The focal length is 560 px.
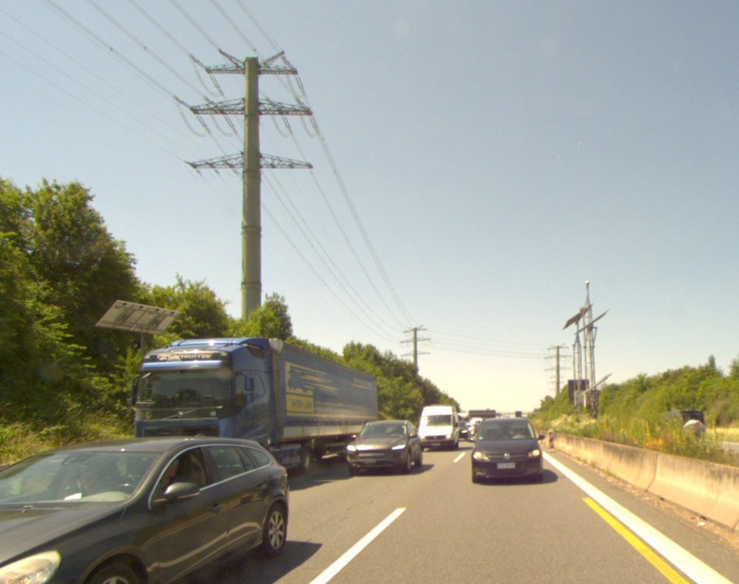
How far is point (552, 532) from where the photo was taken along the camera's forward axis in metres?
7.28

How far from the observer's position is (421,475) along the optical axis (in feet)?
54.7

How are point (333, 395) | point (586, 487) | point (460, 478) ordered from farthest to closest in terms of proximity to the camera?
point (333, 395)
point (460, 478)
point (586, 487)

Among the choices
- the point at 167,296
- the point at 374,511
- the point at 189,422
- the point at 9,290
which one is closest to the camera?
the point at 374,511

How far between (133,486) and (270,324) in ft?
174

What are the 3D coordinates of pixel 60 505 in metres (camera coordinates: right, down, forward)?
(-2.89, 2.09, 5.90)

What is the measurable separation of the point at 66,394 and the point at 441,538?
2304 cm

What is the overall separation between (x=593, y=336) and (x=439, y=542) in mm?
18548

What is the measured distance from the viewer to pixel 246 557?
5.77m

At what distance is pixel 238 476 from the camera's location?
20.5ft

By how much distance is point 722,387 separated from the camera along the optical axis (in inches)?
2480

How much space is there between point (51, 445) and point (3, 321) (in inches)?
203

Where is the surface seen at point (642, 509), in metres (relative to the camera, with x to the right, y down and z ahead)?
(4.69, 3.63, 8.47)

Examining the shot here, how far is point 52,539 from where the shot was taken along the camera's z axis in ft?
13.4

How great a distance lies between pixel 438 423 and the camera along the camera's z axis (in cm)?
3272

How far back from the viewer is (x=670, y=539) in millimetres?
6252

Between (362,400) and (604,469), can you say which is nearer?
(604,469)

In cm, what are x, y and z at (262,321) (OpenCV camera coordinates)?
(-975, 328, 5960)

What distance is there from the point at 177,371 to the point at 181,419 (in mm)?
1164

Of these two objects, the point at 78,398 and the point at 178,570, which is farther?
the point at 78,398

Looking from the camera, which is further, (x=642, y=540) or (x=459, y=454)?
(x=459, y=454)

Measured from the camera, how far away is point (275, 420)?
635 inches

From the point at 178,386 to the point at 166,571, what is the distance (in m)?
12.0
